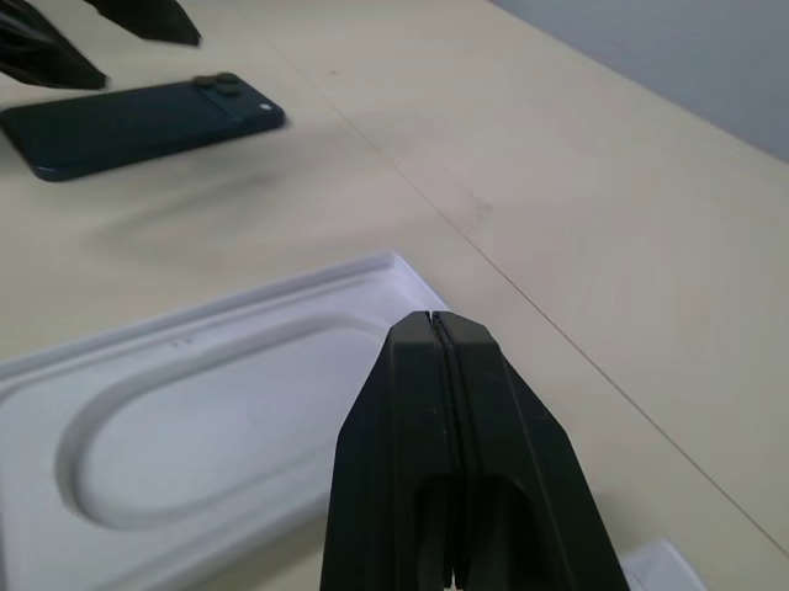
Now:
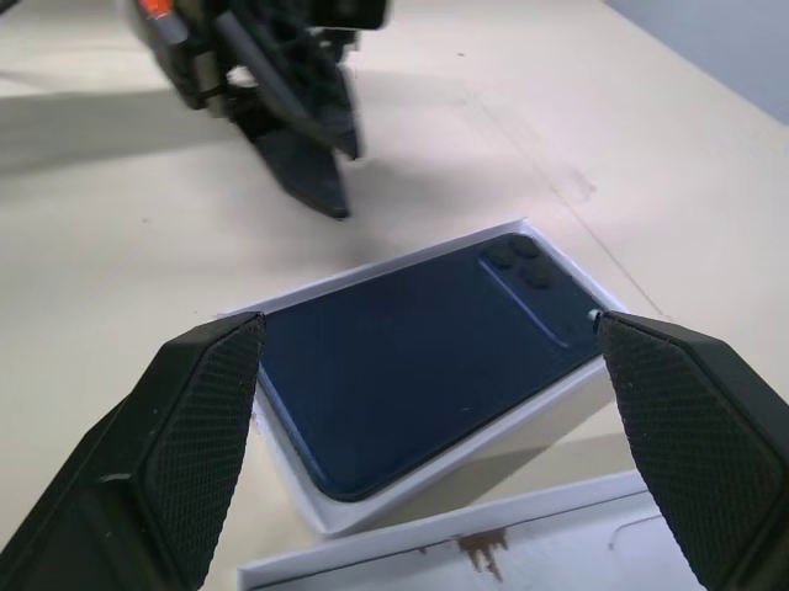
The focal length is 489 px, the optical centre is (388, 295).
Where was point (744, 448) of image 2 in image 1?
on the gripper
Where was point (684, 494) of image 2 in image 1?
on the gripper
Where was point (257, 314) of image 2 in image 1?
on the gripper
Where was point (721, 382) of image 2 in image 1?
on the gripper
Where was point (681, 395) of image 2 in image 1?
on the gripper
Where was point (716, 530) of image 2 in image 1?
on the gripper
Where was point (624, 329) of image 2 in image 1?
on the gripper
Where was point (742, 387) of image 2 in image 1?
on the gripper
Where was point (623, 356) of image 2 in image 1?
on the gripper
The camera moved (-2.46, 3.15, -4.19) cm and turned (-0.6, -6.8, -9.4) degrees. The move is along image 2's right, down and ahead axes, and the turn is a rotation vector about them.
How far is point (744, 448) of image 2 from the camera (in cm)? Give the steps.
Match in image 1: it moves with the camera, so can't triangulate
Depth ≈ 6.1 cm
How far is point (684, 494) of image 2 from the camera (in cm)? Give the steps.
Match in image 1: it moves with the camera, so can't triangulate
Depth ≈ 7.3 cm
